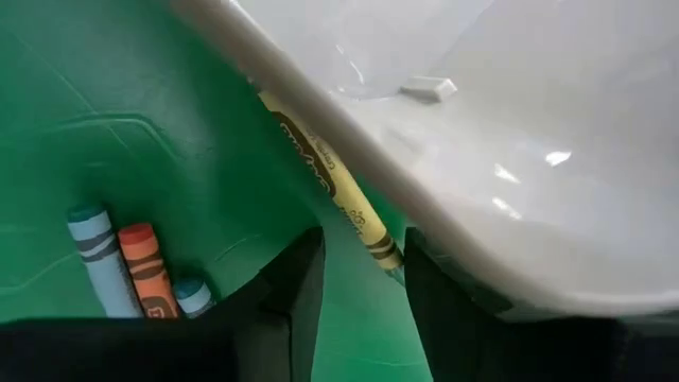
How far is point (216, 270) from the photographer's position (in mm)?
109

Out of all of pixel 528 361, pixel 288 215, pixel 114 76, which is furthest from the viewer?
pixel 288 215

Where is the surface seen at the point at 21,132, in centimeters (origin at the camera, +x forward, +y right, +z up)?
(8.7, -8.1, 1.4)

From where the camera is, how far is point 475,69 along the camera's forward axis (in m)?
0.10

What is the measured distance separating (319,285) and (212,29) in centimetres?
7.3

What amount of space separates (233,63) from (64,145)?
0.163 feet

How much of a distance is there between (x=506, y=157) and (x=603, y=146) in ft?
0.11

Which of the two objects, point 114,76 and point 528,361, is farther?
point 114,76

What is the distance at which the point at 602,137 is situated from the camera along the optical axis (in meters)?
0.11

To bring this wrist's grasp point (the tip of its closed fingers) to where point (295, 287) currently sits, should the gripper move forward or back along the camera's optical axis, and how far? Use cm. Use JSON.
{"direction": "back", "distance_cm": 4.1}

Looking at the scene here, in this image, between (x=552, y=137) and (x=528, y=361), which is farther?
(x=552, y=137)

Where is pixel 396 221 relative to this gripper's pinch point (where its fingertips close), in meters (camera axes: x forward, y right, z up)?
(0.007, 0.009, 0.007)

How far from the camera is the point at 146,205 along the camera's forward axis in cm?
9.9

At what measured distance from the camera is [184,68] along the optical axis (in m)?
0.09

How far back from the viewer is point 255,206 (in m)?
0.10

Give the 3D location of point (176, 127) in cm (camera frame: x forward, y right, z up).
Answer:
(9.4, -4.4, 1.6)

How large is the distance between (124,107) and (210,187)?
0.03 meters

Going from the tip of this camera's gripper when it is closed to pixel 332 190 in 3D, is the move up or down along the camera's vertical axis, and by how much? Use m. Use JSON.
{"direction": "up", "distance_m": 0.018}

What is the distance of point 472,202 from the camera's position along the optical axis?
0.324ft

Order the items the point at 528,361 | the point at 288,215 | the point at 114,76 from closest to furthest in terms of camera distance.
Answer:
1. the point at 528,361
2. the point at 114,76
3. the point at 288,215

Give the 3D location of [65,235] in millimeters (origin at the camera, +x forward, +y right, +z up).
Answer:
(97, -77, -13)

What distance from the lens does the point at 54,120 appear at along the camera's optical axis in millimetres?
88

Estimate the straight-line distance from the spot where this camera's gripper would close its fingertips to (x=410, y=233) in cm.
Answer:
1.4

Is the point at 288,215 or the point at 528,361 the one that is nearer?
the point at 528,361

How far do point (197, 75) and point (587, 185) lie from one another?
0.12 metres

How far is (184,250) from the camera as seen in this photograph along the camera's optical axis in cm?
10.5

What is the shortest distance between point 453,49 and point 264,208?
73 mm
